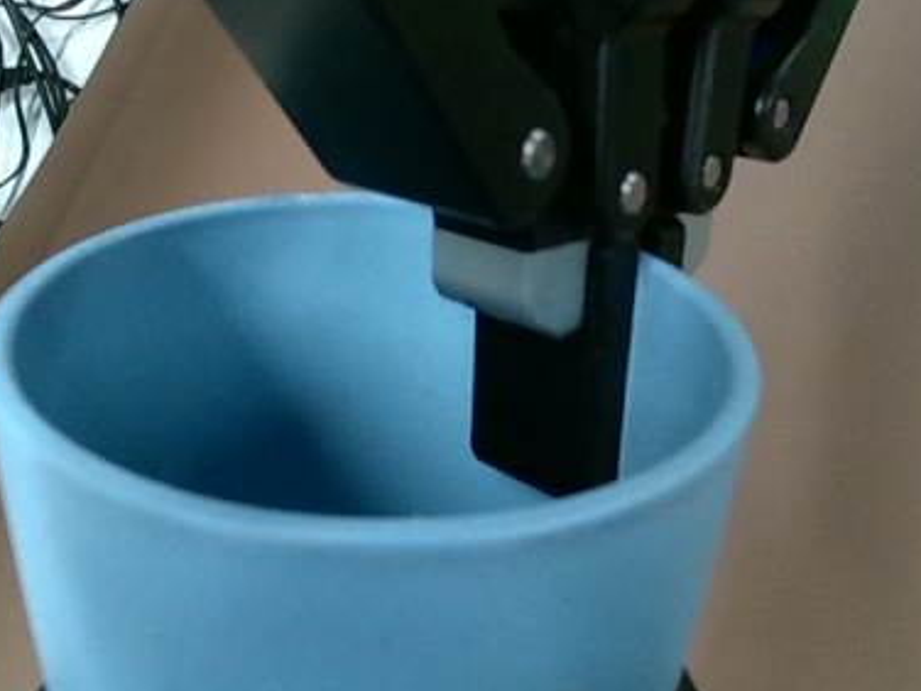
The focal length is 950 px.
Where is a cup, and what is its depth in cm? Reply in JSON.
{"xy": [322, 633], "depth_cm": 7.7}
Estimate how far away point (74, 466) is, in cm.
7.8
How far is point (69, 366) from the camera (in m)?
0.109
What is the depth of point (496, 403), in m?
0.131
